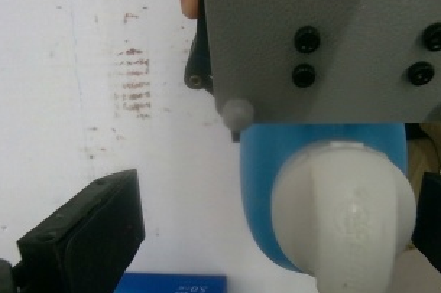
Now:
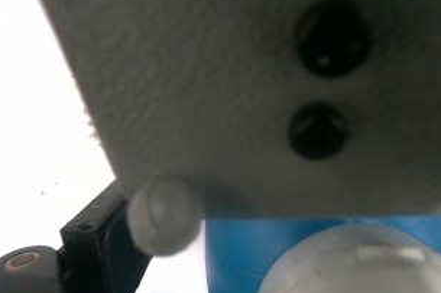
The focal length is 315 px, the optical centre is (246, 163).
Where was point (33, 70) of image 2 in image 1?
[86, 48]
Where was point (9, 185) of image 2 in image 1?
[63, 149]
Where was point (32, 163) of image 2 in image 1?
[83, 131]
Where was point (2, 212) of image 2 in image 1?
[57, 173]
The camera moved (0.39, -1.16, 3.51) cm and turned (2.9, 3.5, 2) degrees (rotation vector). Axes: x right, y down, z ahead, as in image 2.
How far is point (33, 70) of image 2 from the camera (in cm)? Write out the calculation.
Same point in image 1: (86, 48)
Lens distortion: small
Without the rotation = (86, 48) rotated by (-2.9, -3.5, -2) degrees = (60, 68)
Shift in x = 60 - 33 = 27 px
Pixels from centre = 60 - 246 = -186 px
Depth = (focal length * move right - pixels from centre * move ahead) / shift = (315 * 0.39 - (-186) * 3.51) / 27 = (122.85 - (-652.86)) / 27 = 775.71 / 27 = 28.7 cm
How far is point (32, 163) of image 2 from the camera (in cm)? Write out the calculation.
Same point in image 1: (83, 131)
Lens distortion: small
Without the rotation = (83, 131) rotated by (-2.9, -3.5, -2) degrees = (58, 152)
Shift in x = 58 - 32 = 26 px
Pixels from centre = 58 - 246 = -188 px
Depth = (focal length * move right - pixels from centre * move ahead) / shift = (315 * 0.39 - (-188) * 3.51) / 26 = (122.85 - (-659.88)) / 26 = 782.73 / 26 = 30.1 cm
